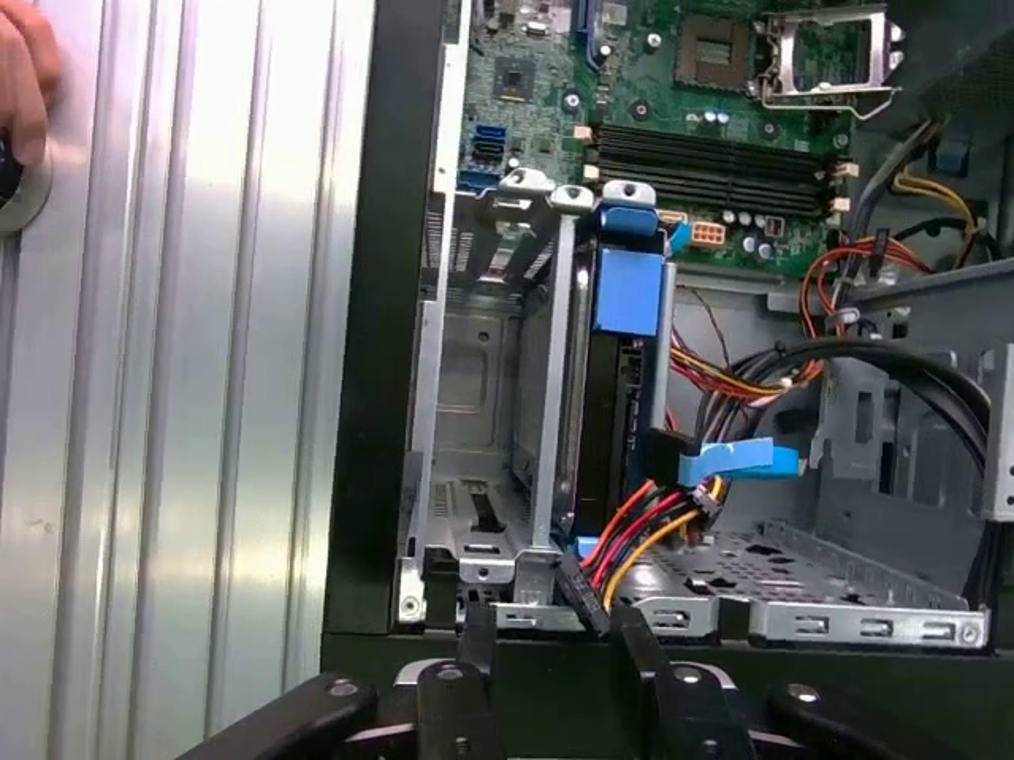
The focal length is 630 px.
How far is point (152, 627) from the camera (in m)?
0.337
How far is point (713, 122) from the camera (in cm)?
34.8
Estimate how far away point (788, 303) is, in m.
0.360
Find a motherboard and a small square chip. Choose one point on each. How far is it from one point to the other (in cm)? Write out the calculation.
Motherboard: pixel (593, 94), depth: about 34.3 cm
Small square chip: pixel (512, 72), depth: about 33.7 cm
Offset in the image plane: about 4.5 cm
Depth offset = 34.3 - 33.7 = 0.6 cm
Distance = sqrt(offset in the image plane^2 + depth offset^2) = sqrt(4.5^2 + 0.6^2) = 4.5 cm
